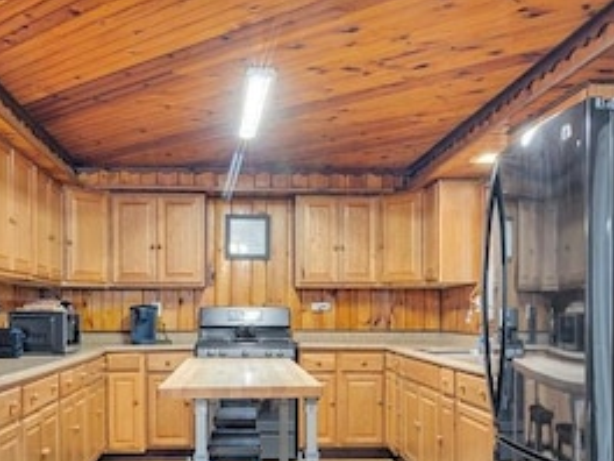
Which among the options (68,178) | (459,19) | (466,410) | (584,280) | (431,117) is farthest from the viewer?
(68,178)

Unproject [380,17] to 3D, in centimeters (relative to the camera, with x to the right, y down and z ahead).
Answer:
(29, -83, 301)

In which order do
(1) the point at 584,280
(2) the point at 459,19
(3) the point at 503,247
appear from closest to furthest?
(1) the point at 584,280 → (3) the point at 503,247 → (2) the point at 459,19

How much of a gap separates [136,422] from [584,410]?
12.8 ft

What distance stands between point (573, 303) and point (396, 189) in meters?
3.90

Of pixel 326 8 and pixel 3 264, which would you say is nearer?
pixel 326 8

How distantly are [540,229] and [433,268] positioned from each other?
3.24m

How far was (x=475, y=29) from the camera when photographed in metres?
3.13

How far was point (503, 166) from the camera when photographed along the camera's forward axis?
2620 mm

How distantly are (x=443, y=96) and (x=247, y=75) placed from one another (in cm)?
116

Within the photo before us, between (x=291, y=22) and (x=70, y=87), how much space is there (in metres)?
1.37

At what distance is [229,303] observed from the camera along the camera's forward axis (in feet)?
19.3

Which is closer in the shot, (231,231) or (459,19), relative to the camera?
(459,19)

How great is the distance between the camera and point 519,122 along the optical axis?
155 inches

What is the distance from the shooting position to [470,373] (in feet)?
11.9

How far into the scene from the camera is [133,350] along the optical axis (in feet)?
17.0

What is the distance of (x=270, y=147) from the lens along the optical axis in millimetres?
5140

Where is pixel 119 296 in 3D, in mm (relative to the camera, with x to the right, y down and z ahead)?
(-1568, 567, 5815)

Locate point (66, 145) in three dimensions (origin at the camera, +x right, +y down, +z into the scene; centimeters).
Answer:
(-167, -56, 495)

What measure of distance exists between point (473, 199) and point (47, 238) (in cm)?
314

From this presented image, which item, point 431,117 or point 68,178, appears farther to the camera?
point 68,178

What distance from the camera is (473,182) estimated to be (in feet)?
17.9

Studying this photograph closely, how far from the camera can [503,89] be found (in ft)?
12.9
